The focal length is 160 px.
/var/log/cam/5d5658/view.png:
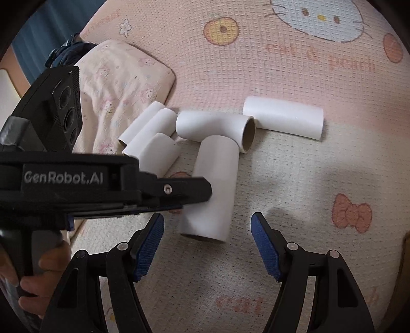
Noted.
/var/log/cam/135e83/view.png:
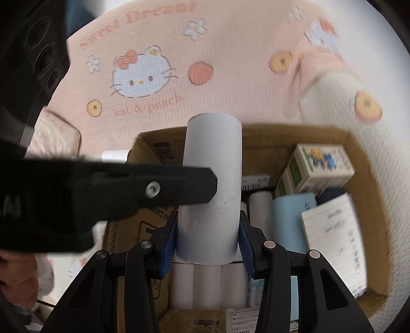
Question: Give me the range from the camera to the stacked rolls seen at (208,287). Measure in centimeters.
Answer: 17.9

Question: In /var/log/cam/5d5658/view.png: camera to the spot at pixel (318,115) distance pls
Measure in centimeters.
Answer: 12.8

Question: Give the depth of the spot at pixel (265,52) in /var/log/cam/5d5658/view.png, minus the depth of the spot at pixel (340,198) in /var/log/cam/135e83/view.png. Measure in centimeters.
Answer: 5.6

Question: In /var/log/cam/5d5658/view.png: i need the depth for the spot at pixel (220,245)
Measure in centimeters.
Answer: 13.1

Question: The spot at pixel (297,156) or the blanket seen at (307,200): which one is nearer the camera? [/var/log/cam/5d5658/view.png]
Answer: blanket seen at (307,200)

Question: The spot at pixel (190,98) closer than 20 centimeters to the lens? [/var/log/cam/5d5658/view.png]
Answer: No.

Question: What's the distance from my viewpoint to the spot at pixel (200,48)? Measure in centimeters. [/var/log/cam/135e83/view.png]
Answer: 27.8

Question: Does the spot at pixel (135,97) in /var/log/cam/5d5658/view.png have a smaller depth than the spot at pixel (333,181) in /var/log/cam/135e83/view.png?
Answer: No.

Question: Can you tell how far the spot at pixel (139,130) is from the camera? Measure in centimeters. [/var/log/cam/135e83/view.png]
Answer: 41.1

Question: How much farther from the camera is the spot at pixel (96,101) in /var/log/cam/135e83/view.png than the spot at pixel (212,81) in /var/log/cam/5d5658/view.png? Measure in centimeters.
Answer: 9.0

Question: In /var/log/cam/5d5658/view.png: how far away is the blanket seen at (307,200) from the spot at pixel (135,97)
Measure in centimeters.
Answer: 32.2

